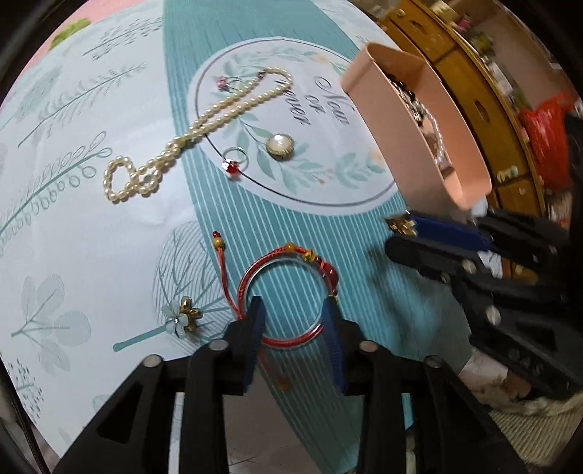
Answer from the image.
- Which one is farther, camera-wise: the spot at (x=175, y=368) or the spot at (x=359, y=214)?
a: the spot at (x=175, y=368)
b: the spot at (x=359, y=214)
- b
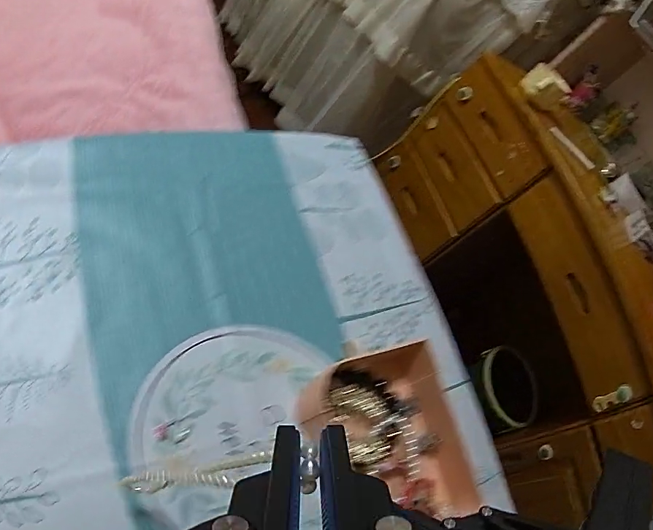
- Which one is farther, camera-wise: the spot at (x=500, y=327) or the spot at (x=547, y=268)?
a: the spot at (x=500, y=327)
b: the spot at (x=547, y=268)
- a
